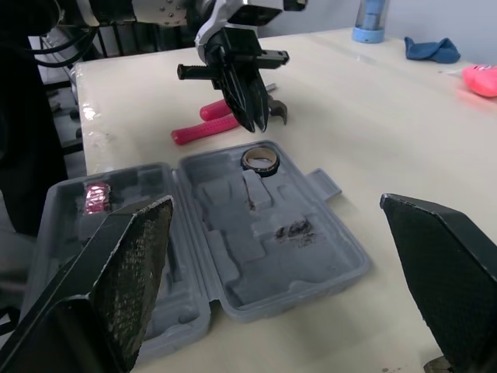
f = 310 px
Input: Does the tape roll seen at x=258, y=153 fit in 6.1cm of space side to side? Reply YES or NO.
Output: YES
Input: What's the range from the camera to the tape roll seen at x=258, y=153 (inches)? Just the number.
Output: 13.6
